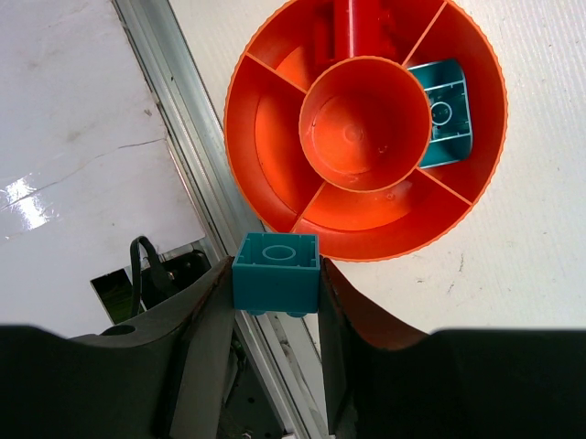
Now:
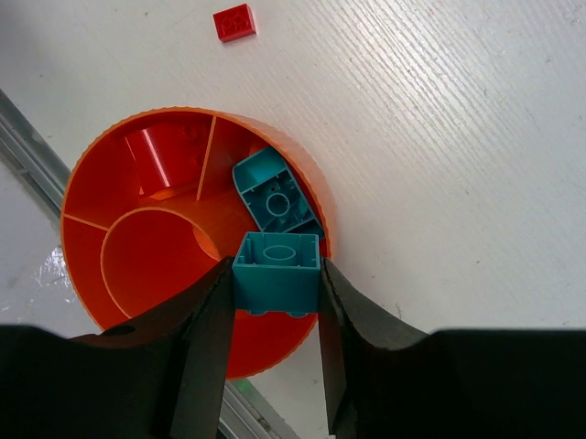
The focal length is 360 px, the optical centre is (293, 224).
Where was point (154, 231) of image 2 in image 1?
[317, 102]
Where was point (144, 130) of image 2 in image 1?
out of view
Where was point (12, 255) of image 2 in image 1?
[85, 107]
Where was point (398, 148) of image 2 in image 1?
[515, 112]
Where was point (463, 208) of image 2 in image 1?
[550, 181]
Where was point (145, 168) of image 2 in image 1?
[342, 35]
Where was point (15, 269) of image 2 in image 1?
[82, 122]
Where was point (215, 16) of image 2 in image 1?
out of view
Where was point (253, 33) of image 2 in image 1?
out of view
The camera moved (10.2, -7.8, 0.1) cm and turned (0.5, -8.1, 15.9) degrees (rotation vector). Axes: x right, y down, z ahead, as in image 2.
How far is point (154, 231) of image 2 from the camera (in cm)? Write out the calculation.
Match in image 1: (317, 102)
Lens distortion: small
With the camera's turn undone = (317, 102) rotated by (-0.5, 8.1, -15.9) degrees = (334, 95)
Shift in x = 334 − 154 = 180 px
Pixels from centre = 334 − 293 = 41 px
Depth = (focal length × move right − pixels from centre × move ahead) ÷ shift = (360 × 10.2 − 41 × 0.1) ÷ 180 = (3672 − 4.1) ÷ 180 = 3667.9 ÷ 180 = 20.4 cm
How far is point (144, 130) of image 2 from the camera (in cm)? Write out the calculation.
Match in image 1: out of view, so can't triangulate
Depth by eye ≈ 18.2 cm
